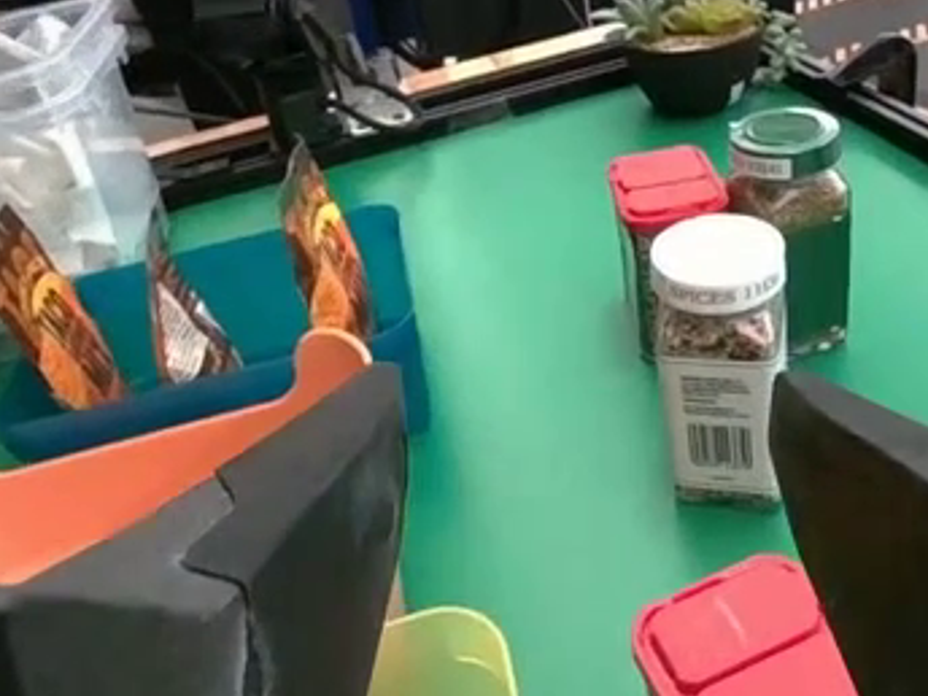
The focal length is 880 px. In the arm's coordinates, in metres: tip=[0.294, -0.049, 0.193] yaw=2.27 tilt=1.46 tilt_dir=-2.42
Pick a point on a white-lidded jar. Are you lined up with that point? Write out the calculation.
White-lidded jar: pixel (713, 249)
Where the gripper would land, going straight down: below the picture
Gap right in the picture ≈ 0.044 m
Gap up in the picture ≈ 0.176 m
Picture right, in the arm's axes = (cos(yaw), sin(yaw)) = (cos(2.27), sin(2.27)) = (-0.644, 0.765)
Picture up, in the arm's axes = (-sin(yaw), cos(yaw)) = (-0.765, -0.644)
Move = gap right × picture right + gap up × picture up = 0.044 × (-0.644, 0.765) + 0.176 × (-0.765, -0.644) = (-0.163, -0.080) m
Target = tip + move = (0.294, -0.049) + (-0.163, -0.080) = (0.131, -0.129) m
Length of the move = √((-0.163)² + (-0.080)²) = 0.182 m
Lined up (within 0.02 m)? 0.182 ≥ 0.02, so no
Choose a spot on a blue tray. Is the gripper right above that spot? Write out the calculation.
Blue tray: pixel (236, 271)
Where the gripper would land, going straight down: below the picture
Gap right in the picture ≈ -0.186 m
Gap up in the picture ≈ 0.325 m
Picture right, in the arm's axes = (cos(yaw), sin(yaw)) = (cos(2.27), sin(2.27)) = (-0.644, 0.765)
Picture up, in the arm's axes = (-sin(yaw), cos(yaw)) = (-0.765, -0.644)
Move = gap right × picture right + gap up × picture up = -0.186 × (-0.644, 0.765) + 0.325 × (-0.765, -0.644) = (-0.129, -0.352) m
Target = tip + move = (0.294, -0.049) + (-0.129, -0.352) = (0.165, -0.401) m
Length of the move = √((-0.129)² + (-0.352)²) = 0.375 m
Lined up (within 0.02 m)? 0.375 ≥ 0.02, so no
